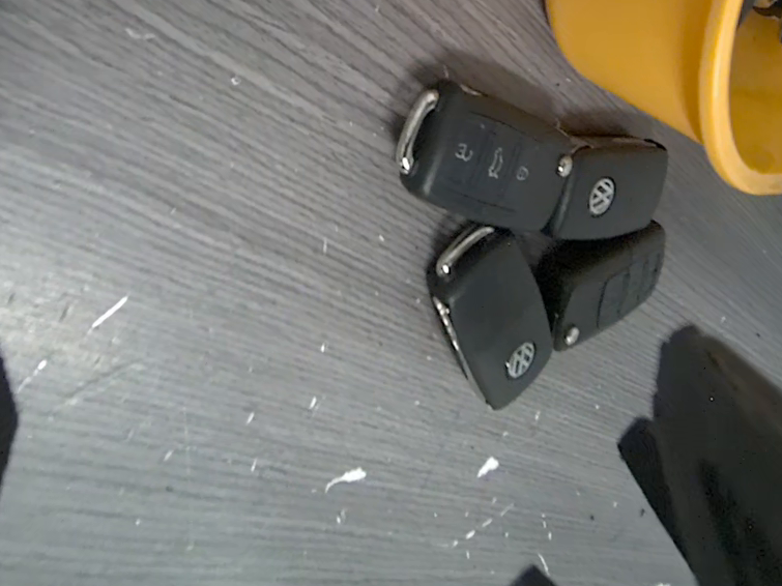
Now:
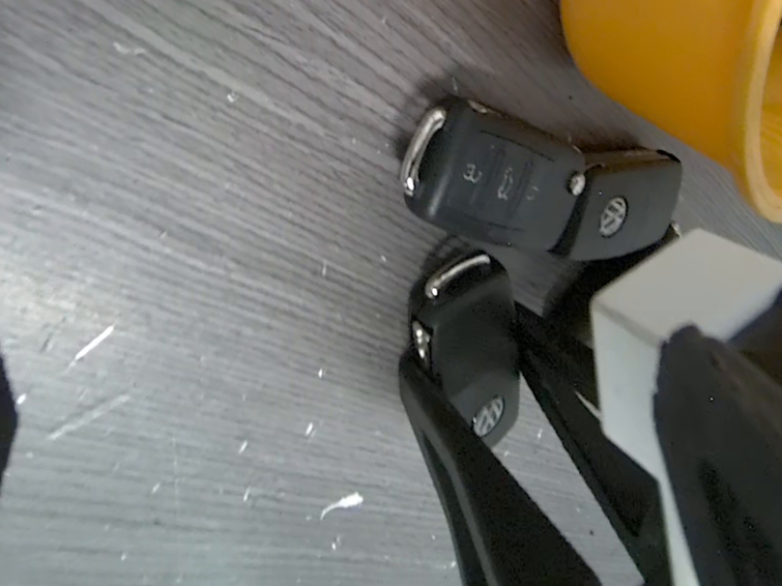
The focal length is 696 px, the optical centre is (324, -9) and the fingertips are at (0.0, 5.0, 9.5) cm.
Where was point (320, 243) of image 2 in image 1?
[320, 222]
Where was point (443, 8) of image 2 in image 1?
out of view
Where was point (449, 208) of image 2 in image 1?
[442, 186]
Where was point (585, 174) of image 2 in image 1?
[572, 156]
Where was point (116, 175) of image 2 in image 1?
[129, 153]
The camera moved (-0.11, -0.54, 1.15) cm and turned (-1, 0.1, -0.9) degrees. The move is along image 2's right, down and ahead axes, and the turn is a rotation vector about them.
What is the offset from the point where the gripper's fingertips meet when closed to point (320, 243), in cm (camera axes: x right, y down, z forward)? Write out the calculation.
Match in image 1: (320, 222)
Lens distortion: small
Corrected for the turn = (320, 222) rotated by (1, -0.1, 0.9) degrees = (315, 208)
Parallax in y = 208 − 243 = -35 px
Pixels from centre = 208 − (-9) = 217 px
Depth = (focal length × move down − pixels from centre × move ahead) ÷ parallax = (696 × (-0.54) − 217 × 1.15) ÷ (-35) = (-375.84 − 249.55) ÷ (-35) = -625.39 ÷ (-35) = 17.9 cm
Right of the camera ≈ -0.1 cm
Down from the camera ≈ 6.1 cm
Offset = (right, down, depth) − fingertips = (-0.1, 6.1, 17.9) − (0.0, 5.0, 9.5) = (-0.1, 1.1, 8.4) cm
Is that point where the fingertips would close? no
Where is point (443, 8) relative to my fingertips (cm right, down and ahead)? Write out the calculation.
Match in image 1: out of view, so can't triangulate
Depth by eye ≈ 18.6 cm
Right of the camera = (x − centre x) × depth ÷ focal length = (443 − 324) × 18.6 ÷ 696 = 3.2 cm
Down from the camera = (y − centre y) × depth ÷ focal length = (8 − (-9)) × 18.6 ÷ 696 = 0.5 cm
Offset = (right, down, depth) − fingertips = (3.2, 0.5, 18.6) − (0.0, 5.0, 9.5) = (3.2, -4.5, 9.1) cm
Is that point where the fingertips would close? no
